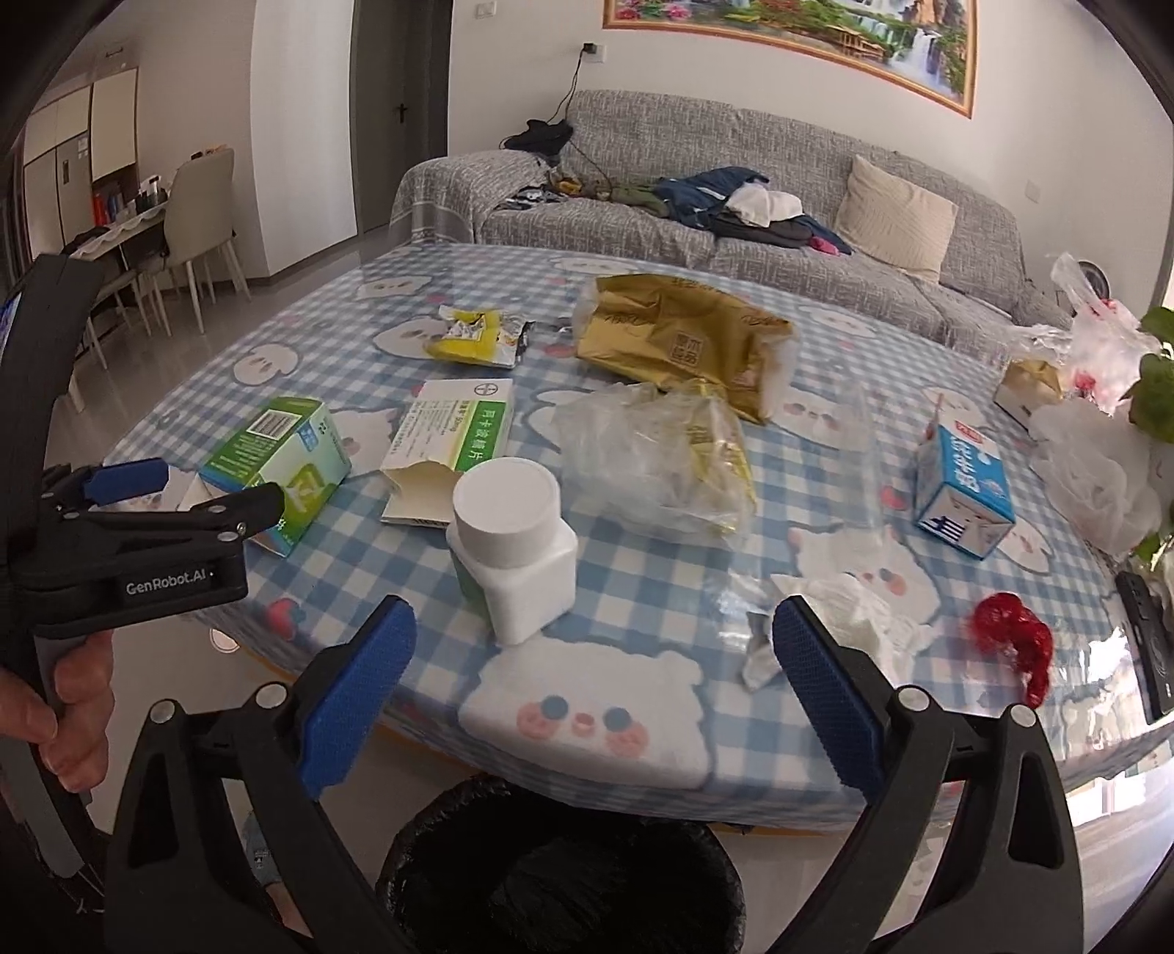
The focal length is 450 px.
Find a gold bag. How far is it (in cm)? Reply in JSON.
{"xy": [662, 329], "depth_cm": 33.2}
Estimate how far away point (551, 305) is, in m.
0.44
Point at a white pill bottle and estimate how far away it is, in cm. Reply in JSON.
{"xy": [511, 541], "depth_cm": 14.1}
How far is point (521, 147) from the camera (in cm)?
137.3
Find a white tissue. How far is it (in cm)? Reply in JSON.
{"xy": [853, 614], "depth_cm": 17.0}
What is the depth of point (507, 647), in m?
0.18
